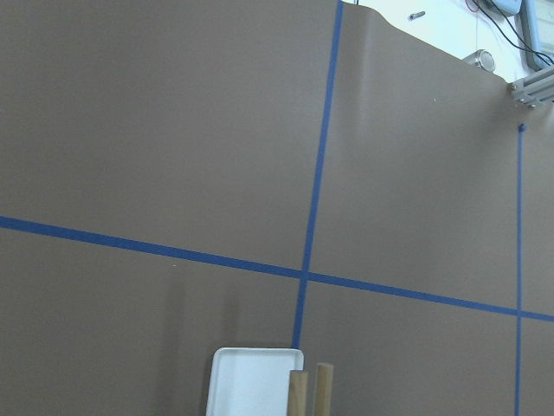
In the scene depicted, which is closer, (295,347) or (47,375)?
(47,375)

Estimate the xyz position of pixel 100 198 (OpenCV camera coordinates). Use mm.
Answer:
(-179, -13, 408)

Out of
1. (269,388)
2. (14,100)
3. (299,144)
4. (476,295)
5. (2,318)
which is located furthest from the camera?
(476,295)

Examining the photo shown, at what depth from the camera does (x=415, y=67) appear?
0.630 metres

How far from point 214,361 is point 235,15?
414 mm

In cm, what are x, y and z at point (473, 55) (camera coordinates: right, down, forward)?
(39.4, -31.1, 80.5)

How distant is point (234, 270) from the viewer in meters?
0.457

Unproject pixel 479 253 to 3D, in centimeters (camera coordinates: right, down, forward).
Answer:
(31.6, 6.7, 63.0)

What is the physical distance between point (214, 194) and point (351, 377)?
282 mm

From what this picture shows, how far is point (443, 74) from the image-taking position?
2.150 feet

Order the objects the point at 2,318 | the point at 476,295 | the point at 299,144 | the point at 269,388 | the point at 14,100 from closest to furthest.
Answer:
1. the point at 2,318
2. the point at 14,100
3. the point at 269,388
4. the point at 299,144
5. the point at 476,295

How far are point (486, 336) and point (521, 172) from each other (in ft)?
0.978

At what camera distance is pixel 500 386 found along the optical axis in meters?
0.608

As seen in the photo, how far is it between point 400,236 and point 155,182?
339 millimetres

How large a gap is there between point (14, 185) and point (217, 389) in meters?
0.285

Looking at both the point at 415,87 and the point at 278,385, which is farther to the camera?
the point at 415,87

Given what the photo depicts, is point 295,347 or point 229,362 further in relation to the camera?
point 295,347

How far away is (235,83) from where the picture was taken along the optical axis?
1.614ft

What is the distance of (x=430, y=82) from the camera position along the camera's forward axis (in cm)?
64.0

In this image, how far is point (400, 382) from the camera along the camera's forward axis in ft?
1.740

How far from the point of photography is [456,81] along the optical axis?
667 mm

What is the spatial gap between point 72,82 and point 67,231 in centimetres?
15.3

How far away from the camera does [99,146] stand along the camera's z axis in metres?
0.415
